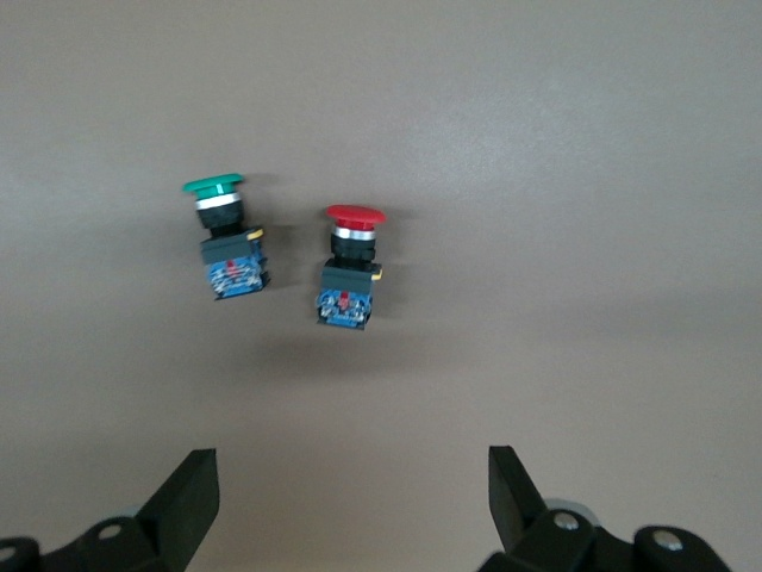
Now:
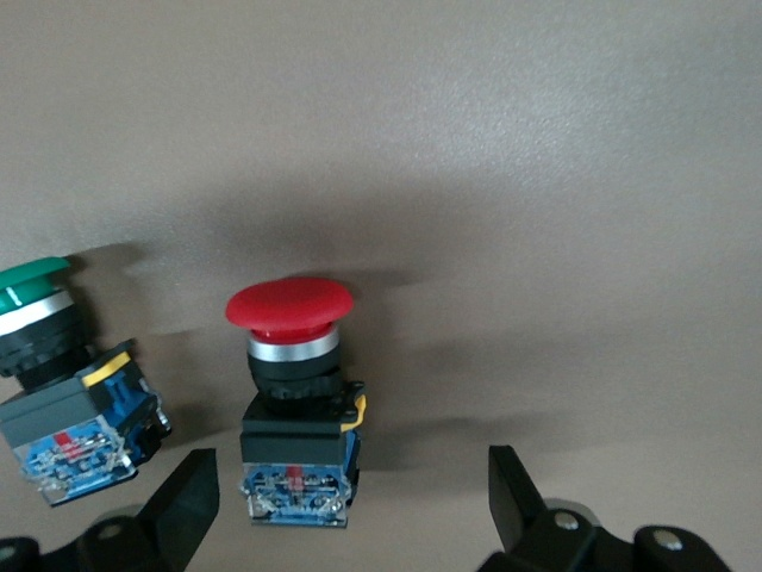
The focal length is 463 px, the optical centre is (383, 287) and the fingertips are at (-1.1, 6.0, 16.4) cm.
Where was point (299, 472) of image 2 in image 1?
[347, 296]
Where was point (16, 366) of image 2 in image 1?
[217, 223]
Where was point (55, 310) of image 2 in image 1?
[235, 200]
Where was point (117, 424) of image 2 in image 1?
[257, 261]
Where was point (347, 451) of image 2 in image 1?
[372, 290]
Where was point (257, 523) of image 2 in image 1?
[319, 322]
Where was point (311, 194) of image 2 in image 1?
[371, 165]
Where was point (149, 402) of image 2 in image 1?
[265, 259]
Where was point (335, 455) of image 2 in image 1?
[367, 290]
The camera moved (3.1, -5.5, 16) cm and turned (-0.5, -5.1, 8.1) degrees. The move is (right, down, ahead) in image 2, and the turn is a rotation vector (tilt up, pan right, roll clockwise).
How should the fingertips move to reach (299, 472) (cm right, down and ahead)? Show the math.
Same point in image 1: (347, 296)
Lens distortion: small
Corrected for the turn = (347, 296) rotated by (0.5, 5.1, -8.1) degrees = (389, 294)
Shift in y = 294 - 472 = -178 px
Pixels from centre = 294 - 287 = 7 px
Depth = (focal length * move down - pixels from centre * move ahead) / shift = (463 * (-5.5) - 7 * 16) / (-178) = (-2546.5 - 112) / (-178) = -2658.5 / (-178) = 14.9 cm
Right of the camera = (x - centre x) * depth / focal length = (299 - 383) * 14.9 / 463 = -2.7 cm
Down from the camera = (y - centre y) * depth / focal length = (472 - 287) * 14.9 / 463 = 6.0 cm
From the fingertips = (right, down, depth) - fingertips = (-2.7, 6.0, 14.9) - (-1.1, 6.0, 16.4) = (-1.6, 0.0, -1.5) cm
Between the fingers? yes
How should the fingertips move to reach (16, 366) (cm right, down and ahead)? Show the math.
Same point in image 1: (217, 223)
Lens distortion: small
Corrected for the turn = (217, 223) rotated by (0.5, 5.1, -8.1) degrees = (255, 241)
Shift in x = 255 - 16 = 239 px
Pixels from centre = 255 - 383 = -128 px
Depth = (focal length * move right - pixels from centre * move ahead) / shift = (463 * 3.1 - (-128) * 16) / 239 = (1435.3 - (-2048)) / 239 = 3483.3 / 239 = 14.6 cm
Right of the camera ~ -11.8 cm
Down from the camera ~ 2.5 cm
From the fingertips = (right, down, depth) - fingertips = (-11.8, 2.5, 14.6) - (-1.1, 6.0, 16.4) = (-10.7, -3.5, -1.8) cm
Between the fingers? no
